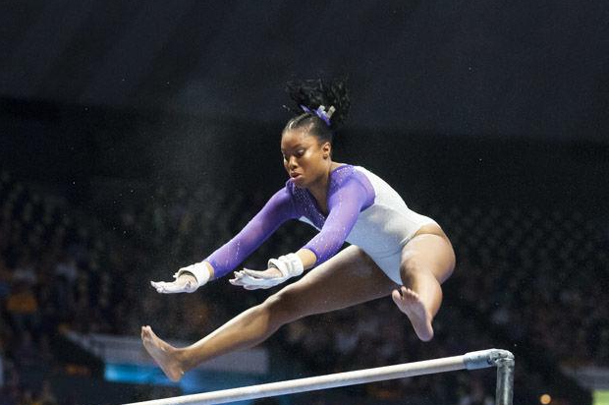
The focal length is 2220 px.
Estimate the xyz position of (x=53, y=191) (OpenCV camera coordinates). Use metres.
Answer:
(-2.37, -0.11, 20.94)

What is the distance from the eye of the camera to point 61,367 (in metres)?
17.4

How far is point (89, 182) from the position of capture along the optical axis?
66.7 feet

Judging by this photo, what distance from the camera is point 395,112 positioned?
63.9ft

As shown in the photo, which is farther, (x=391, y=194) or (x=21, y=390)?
(x=21, y=390)

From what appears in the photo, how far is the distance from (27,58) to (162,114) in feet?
4.37

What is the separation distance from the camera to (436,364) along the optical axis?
7219mm

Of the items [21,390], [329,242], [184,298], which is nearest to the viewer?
[329,242]

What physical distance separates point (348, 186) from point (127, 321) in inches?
412

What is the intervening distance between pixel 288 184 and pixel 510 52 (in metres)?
10.6

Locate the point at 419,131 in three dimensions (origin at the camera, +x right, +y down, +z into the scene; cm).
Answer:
(103, -64, 1986)

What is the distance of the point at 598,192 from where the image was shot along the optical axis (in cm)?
2117

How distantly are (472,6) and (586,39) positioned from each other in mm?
1196

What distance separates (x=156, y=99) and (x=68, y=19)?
1.24 m

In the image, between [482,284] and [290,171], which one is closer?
[290,171]

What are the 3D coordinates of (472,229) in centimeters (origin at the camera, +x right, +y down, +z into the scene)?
(161, 26, 2120)

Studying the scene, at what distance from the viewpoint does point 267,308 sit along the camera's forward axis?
8.92 metres

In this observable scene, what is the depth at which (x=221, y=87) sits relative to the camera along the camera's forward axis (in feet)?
63.4

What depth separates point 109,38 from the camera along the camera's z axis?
61.4 ft

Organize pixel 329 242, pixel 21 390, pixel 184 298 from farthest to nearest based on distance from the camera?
pixel 184 298, pixel 21 390, pixel 329 242

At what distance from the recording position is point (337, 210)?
8.23 m

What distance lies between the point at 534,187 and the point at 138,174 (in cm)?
375

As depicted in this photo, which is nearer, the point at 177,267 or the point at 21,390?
the point at 21,390
